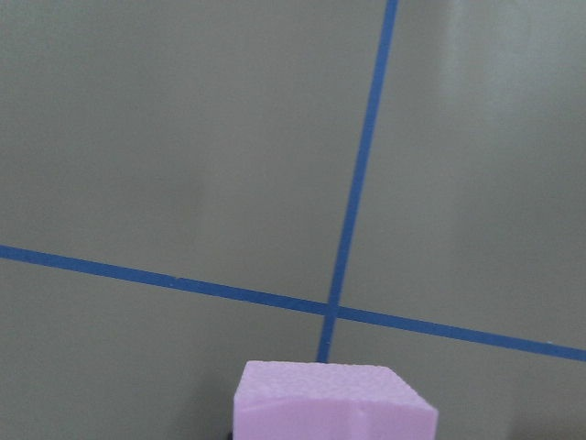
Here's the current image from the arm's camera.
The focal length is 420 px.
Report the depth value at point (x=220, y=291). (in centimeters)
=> 36.1
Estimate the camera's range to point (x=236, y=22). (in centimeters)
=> 37.3
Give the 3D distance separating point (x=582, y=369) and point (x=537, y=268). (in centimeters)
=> 10.2
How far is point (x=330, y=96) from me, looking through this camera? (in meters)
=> 0.377
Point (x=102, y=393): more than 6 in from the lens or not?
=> Yep.
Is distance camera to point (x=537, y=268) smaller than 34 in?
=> Yep.
